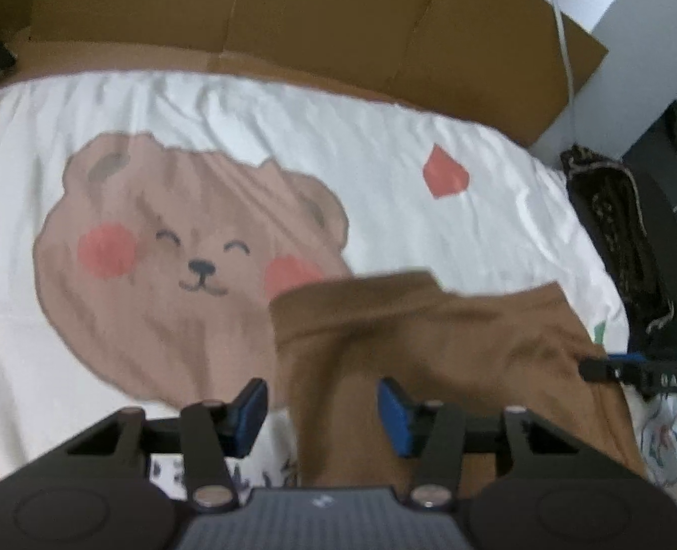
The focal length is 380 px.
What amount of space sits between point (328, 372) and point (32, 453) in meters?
0.154

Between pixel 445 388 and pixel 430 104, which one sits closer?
pixel 445 388

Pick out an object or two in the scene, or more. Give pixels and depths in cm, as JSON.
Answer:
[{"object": "brown garment", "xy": [426, 346], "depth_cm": 18.5}, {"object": "dark patterned cloth", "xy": [617, 245], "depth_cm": 34.3}, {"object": "white bedsheet", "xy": [275, 115], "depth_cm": 29.8}]

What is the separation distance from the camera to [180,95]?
27.3cm

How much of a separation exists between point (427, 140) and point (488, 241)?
0.128 meters

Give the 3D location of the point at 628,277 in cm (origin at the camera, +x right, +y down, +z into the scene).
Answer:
(32.1, -0.3, 31.7)

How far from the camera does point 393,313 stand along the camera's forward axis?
18.4cm

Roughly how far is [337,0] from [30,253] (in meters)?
0.379

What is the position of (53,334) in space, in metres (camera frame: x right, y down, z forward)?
(-0.146, 0.028, 0.147)

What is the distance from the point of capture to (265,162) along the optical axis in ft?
0.825

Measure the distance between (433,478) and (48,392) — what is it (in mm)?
175

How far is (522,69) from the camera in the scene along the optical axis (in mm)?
366

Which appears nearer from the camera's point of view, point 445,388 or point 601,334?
point 445,388

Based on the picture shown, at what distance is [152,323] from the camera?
172mm

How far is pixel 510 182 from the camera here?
0.370 metres

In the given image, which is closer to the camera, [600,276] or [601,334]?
[601,334]

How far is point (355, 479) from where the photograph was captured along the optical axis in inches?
5.77

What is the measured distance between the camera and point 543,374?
0.711 feet
